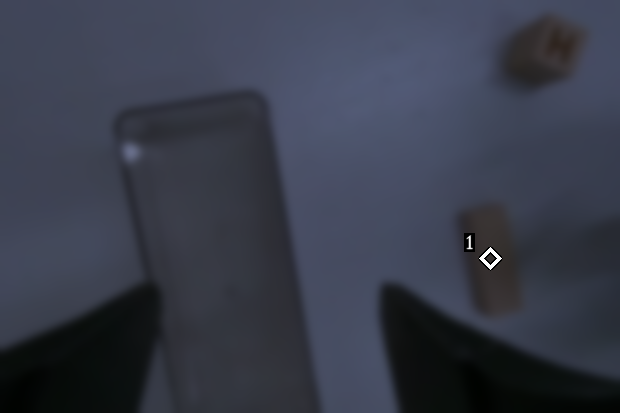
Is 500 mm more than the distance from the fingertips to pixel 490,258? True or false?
true
